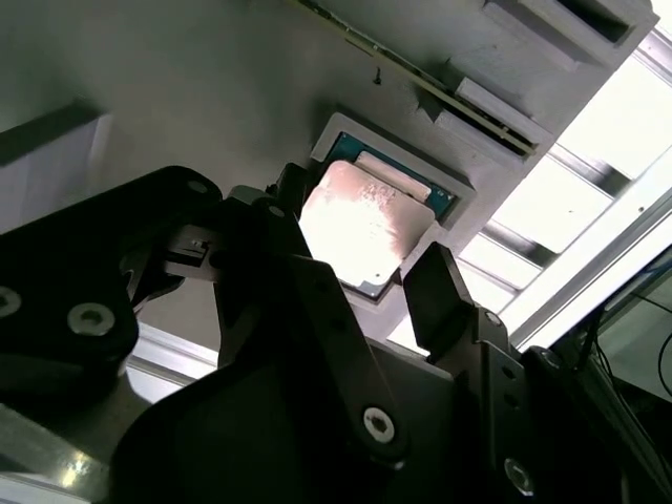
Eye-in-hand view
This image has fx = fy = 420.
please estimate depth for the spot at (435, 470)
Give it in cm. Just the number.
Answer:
7.0
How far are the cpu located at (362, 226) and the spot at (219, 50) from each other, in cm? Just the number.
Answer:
7.5
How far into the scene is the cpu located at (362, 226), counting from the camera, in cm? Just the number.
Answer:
15.0
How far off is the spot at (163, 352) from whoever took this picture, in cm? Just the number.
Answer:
22.0
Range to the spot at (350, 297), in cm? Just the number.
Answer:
17.1
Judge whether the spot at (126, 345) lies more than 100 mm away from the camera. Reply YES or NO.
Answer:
NO
